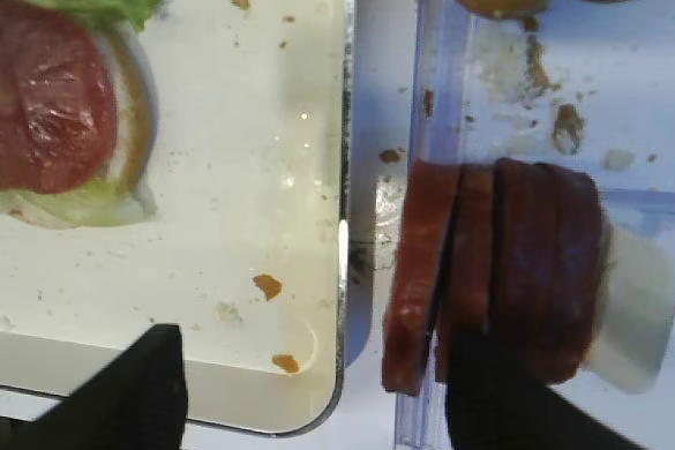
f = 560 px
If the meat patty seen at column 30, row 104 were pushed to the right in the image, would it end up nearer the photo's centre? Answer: yes
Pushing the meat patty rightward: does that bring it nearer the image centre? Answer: yes
